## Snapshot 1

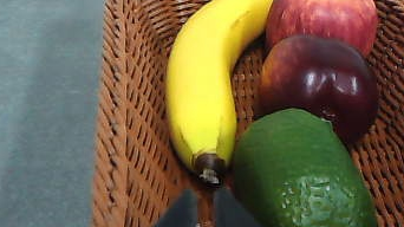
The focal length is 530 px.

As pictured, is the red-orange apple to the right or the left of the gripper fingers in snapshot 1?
right
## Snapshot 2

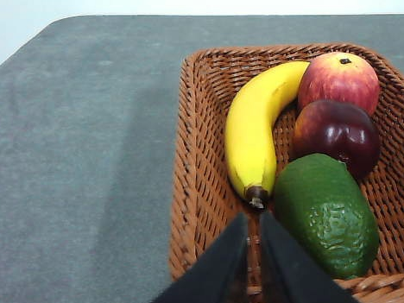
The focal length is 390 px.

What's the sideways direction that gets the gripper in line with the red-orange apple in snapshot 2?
right
